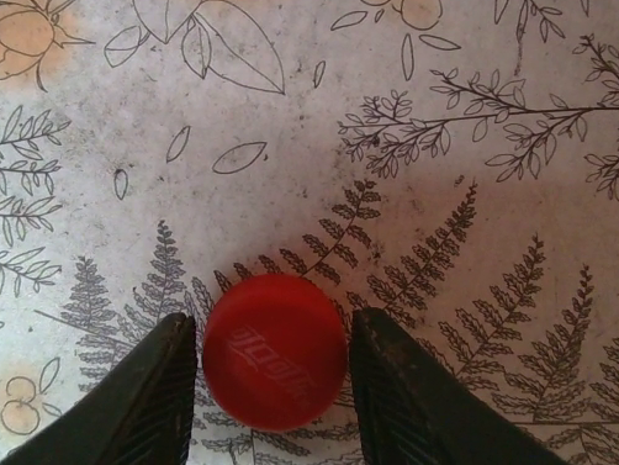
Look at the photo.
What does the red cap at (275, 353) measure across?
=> I'd put it at 2.7 centimeters.
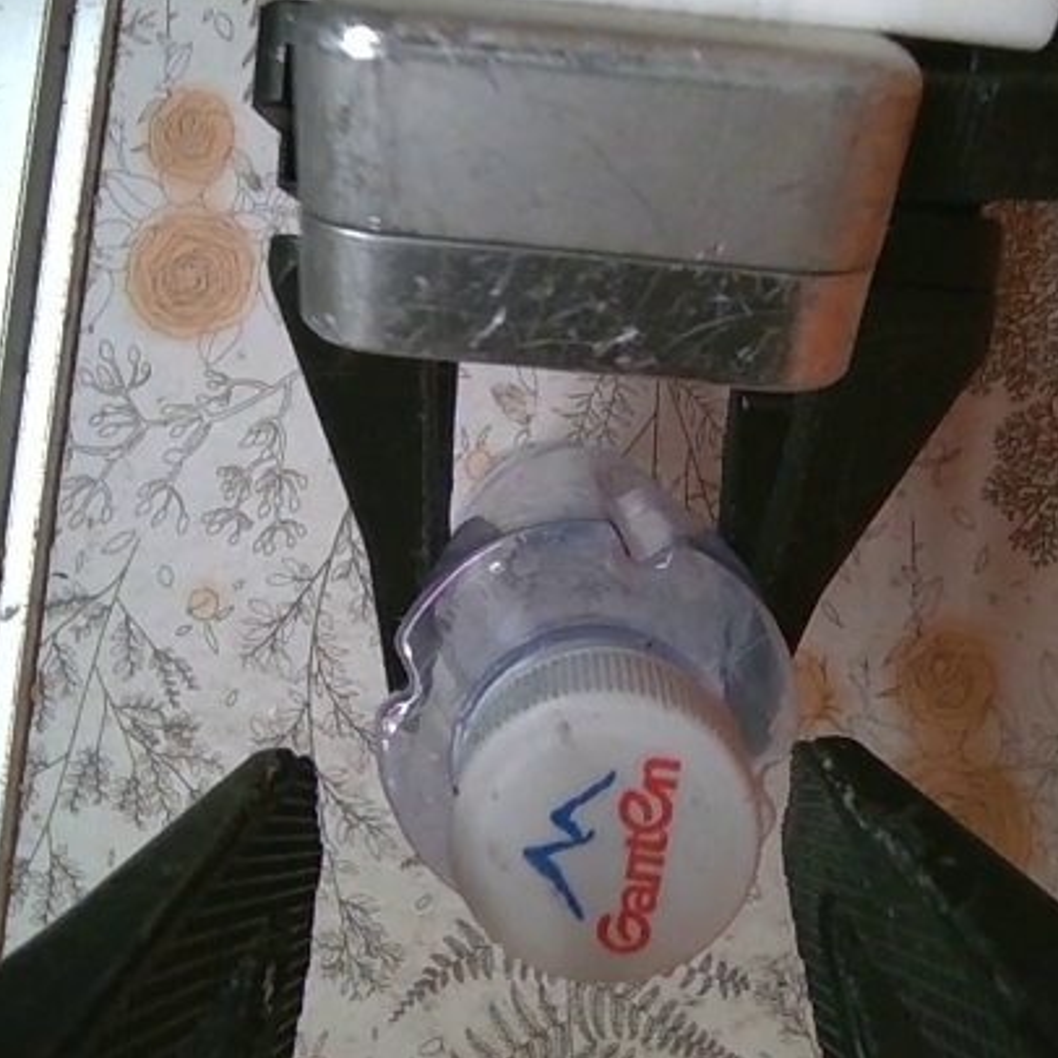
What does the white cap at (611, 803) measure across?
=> I'd put it at 3.0 centimeters.
